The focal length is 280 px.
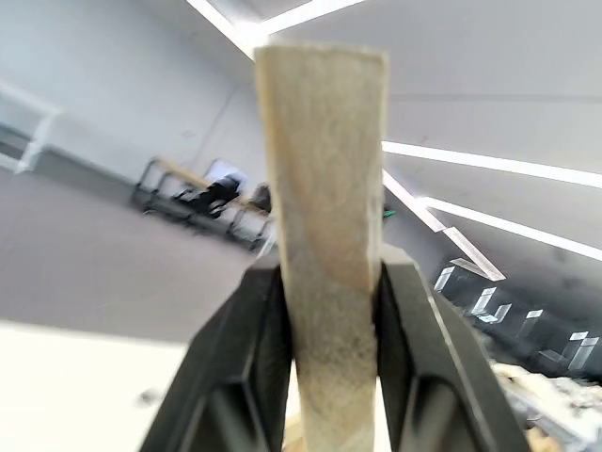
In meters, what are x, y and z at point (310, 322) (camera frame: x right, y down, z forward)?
(0.000, 0.020, 0.070)

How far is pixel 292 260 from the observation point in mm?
66

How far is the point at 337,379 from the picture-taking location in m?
0.077

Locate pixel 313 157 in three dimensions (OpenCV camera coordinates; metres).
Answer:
(0.001, -0.018, 0.061)

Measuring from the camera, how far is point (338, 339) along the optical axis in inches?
2.81

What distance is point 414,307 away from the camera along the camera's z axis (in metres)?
0.061

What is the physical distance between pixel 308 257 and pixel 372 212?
0.058 feet

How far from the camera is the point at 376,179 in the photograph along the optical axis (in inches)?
2.49

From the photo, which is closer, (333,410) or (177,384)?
(177,384)

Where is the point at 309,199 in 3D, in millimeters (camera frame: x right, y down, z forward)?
(0, -10, 62)

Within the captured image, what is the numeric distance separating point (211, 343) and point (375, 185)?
0.158 feet

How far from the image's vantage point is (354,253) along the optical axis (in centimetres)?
6.5

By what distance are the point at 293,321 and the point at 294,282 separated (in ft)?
0.035

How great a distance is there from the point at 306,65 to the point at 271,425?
7.6cm

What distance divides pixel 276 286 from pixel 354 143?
0.037 m

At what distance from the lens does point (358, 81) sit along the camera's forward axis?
0.058 meters

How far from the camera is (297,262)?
0.216 ft

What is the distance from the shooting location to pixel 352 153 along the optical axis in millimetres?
61

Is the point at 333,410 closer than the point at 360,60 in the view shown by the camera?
No
